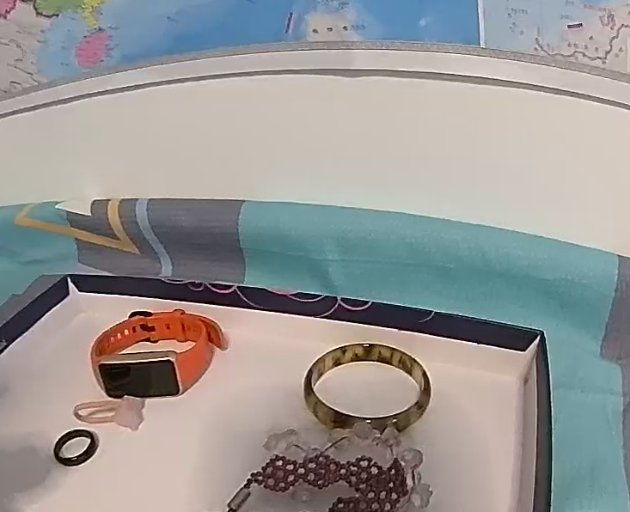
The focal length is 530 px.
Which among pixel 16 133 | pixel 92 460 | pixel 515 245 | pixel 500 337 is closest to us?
pixel 92 460

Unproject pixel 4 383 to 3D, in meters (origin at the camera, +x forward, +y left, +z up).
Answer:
(0.265, 0.182, -0.068)

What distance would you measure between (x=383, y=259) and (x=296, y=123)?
0.107 metres

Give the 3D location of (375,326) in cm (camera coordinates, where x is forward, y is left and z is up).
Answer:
(27.6, -3.2, -3.6)

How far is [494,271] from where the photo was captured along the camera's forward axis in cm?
31.9

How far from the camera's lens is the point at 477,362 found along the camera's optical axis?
260 millimetres

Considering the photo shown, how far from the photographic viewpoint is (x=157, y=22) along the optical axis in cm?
34.6

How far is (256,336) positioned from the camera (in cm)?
29.4

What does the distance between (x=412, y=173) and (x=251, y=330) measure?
145mm

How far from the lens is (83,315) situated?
33.2 centimetres

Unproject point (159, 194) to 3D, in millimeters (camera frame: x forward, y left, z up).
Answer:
(411, 122, 53)

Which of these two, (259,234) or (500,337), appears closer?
(500,337)

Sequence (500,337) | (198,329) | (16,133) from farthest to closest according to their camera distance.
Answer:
(16,133), (198,329), (500,337)

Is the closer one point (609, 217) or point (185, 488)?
point (185, 488)

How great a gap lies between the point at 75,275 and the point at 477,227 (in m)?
0.266

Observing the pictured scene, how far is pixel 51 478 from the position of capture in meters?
0.205

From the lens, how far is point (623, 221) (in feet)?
0.968

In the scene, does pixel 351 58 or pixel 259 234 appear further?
pixel 259 234

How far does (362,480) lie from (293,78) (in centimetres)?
25.5

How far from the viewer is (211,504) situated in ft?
0.632

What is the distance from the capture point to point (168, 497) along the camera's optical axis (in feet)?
0.642

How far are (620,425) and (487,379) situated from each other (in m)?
0.075
